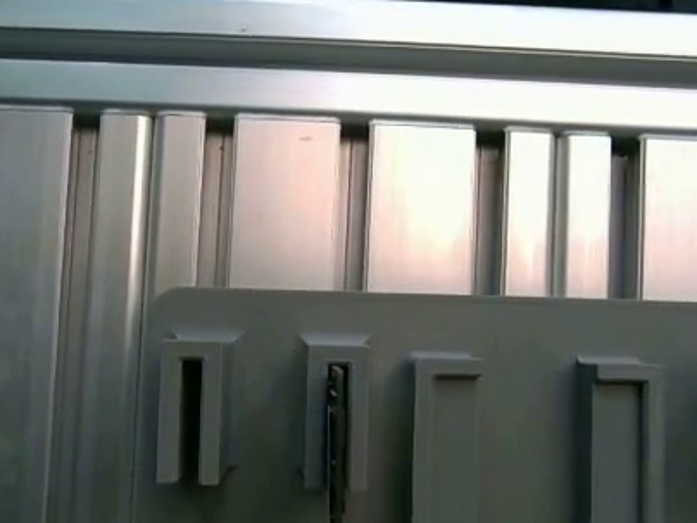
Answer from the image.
- direct distance pixel x=83, y=428–the ram at x=335, y=453: 7.4 cm
- range to the ram at x=335, y=453: 16.9 cm
- depth reading for pixel x=156, y=283: 19.1 cm
- viewer distance to pixel x=123, y=344: 18.9 cm
- est. distance pixel x=123, y=344 to pixel x=219, y=508: 5.3 cm
- depth of pixel x=107, y=308: 18.9 cm
- pixel x=83, y=428 range from camera: 18.5 cm
